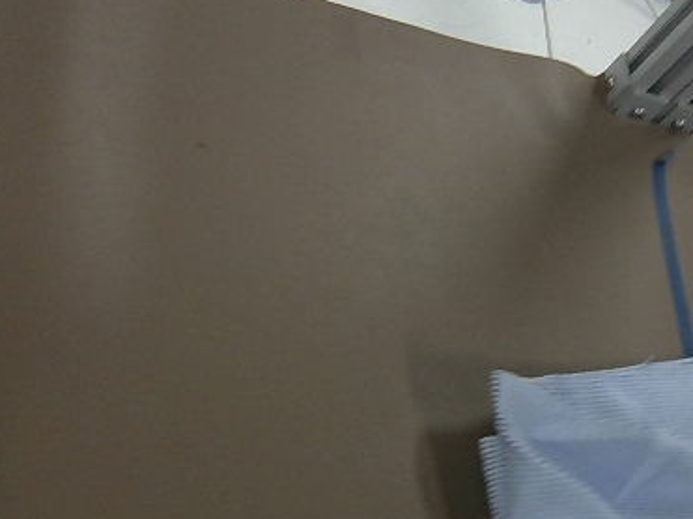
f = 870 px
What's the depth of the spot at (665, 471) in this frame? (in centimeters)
42.8 cm
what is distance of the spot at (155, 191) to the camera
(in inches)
16.3 in
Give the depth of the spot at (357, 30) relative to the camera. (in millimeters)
504 mm
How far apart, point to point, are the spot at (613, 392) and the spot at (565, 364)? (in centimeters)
3.0 cm
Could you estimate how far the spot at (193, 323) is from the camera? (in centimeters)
38.8 cm
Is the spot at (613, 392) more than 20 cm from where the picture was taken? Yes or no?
Yes
